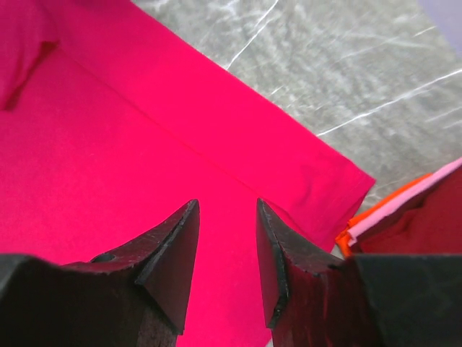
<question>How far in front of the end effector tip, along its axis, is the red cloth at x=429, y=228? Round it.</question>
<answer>The red cloth at x=429, y=228 is 5 centimetres ahead.</answer>
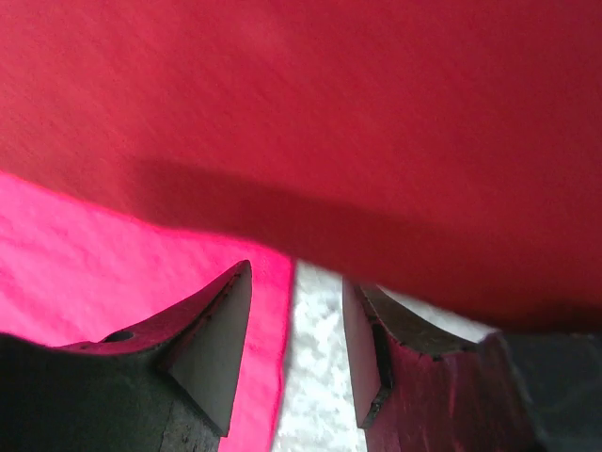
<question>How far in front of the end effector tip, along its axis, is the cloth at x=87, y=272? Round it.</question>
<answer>The cloth at x=87, y=272 is 4 centimetres ahead.</answer>
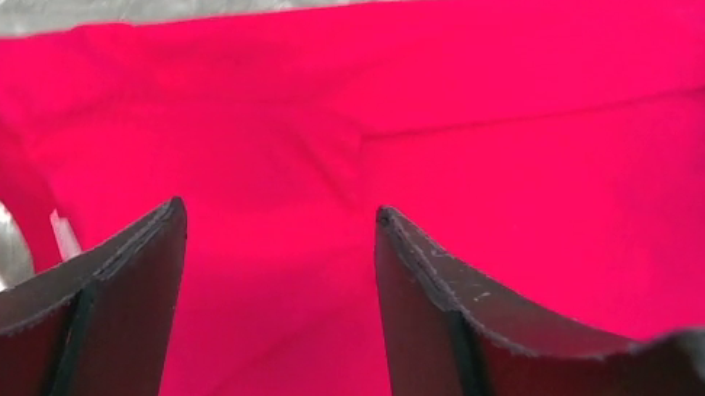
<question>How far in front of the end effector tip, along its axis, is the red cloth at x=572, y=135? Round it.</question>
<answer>The red cloth at x=572, y=135 is 21 centimetres ahead.</answer>
